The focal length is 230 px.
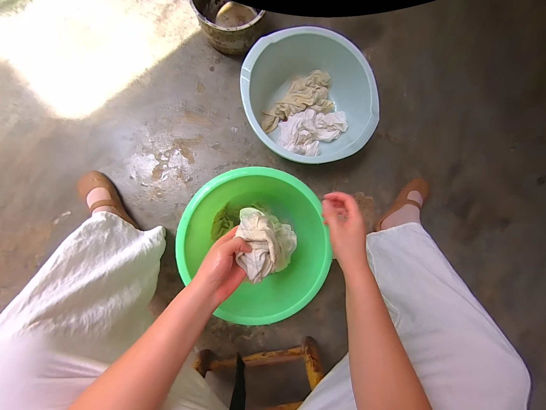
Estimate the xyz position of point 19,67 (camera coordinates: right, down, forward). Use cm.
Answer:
(-75.2, -40.7, 68.4)

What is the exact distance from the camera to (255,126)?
59.6cm

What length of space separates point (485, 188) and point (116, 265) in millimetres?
1084

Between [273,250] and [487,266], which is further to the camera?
[487,266]

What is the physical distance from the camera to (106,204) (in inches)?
24.98

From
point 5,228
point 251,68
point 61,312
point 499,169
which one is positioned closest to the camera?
point 61,312

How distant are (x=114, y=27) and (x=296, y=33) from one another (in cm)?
57.8

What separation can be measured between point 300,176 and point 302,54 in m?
0.401

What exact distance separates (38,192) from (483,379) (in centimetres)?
108.8

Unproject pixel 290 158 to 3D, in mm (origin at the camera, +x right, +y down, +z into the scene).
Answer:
(48, -123, 612)

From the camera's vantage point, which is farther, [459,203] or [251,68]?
[459,203]

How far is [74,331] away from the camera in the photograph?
0.321 metres

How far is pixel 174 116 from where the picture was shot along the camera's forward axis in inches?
28.20

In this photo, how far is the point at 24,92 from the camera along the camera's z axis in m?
0.674

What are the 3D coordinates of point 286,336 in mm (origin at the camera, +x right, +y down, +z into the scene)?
(43, 429, 750)

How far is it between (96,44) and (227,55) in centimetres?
41.1

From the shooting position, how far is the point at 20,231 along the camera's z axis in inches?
26.46

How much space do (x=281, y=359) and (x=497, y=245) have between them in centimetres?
83.2

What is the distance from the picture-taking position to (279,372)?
73.3cm

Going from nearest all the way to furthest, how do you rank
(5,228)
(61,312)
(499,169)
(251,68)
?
(61,312), (251,68), (5,228), (499,169)

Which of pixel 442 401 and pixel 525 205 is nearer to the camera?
pixel 442 401

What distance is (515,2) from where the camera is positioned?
78.3cm

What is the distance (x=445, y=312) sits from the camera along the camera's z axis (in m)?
0.434
